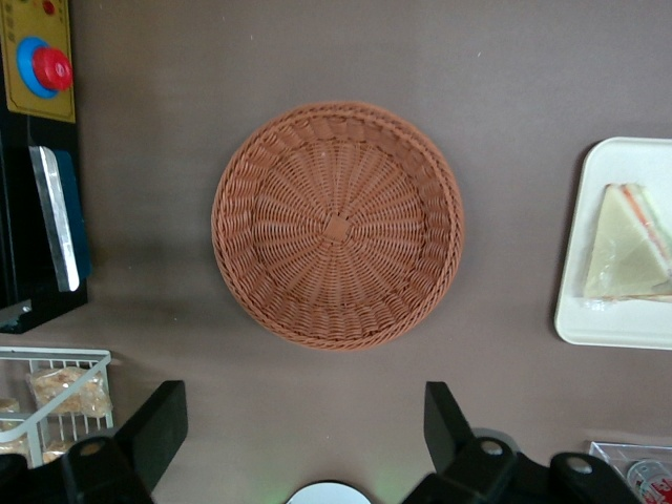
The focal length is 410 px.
By how much should the gripper move forward to bring its tips level with the basket at (336, 224)?
Something like 361 millimeters.
Gripper-to-basket at (336, 224) alignment offset, please.
Just 11 millimeters to the right and 35 millimeters up.
